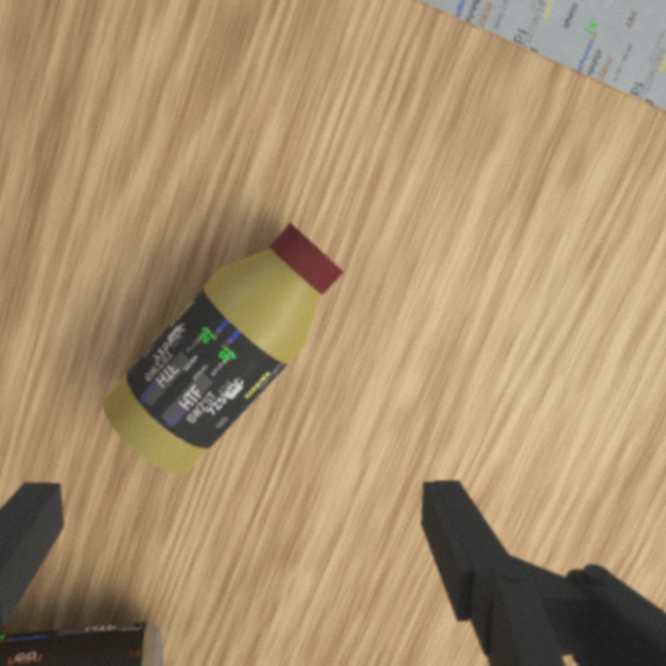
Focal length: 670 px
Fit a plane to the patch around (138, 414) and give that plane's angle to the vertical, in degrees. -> 57
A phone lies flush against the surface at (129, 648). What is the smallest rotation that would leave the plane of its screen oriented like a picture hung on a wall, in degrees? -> 5
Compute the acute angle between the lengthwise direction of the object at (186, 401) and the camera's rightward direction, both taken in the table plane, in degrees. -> 46
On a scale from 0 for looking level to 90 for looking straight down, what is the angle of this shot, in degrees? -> 71
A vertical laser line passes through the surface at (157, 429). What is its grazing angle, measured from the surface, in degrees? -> 81
